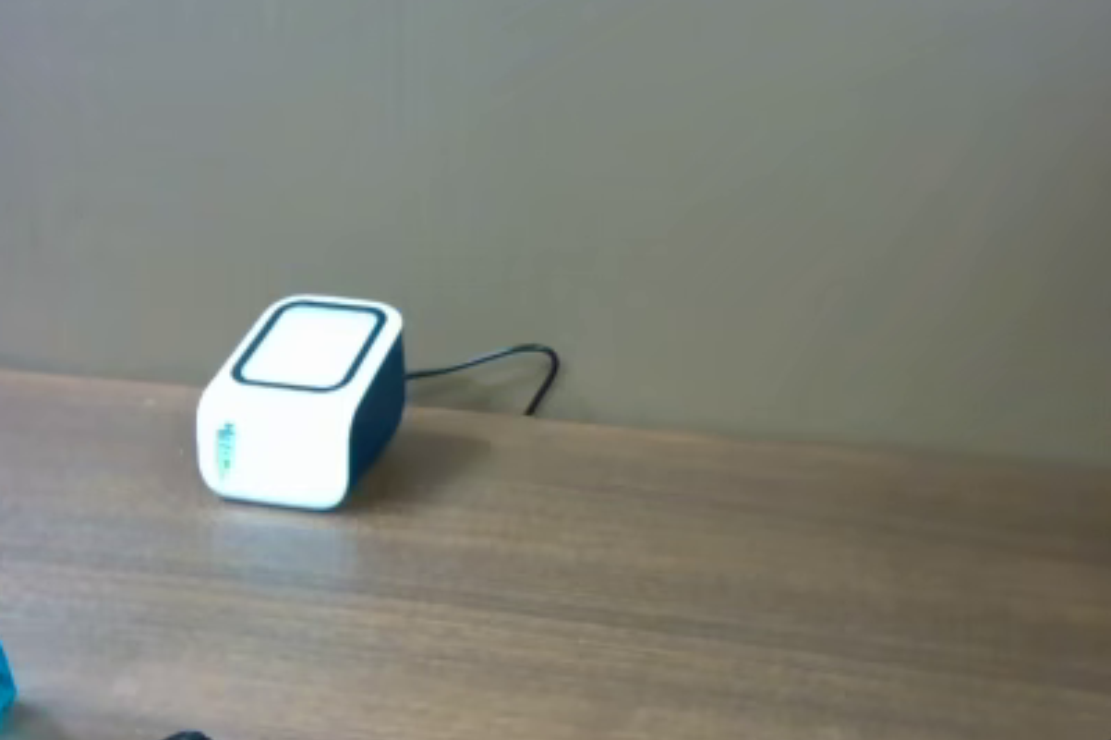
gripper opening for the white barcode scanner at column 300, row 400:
11 centimeters
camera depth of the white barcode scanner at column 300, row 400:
49 centimeters
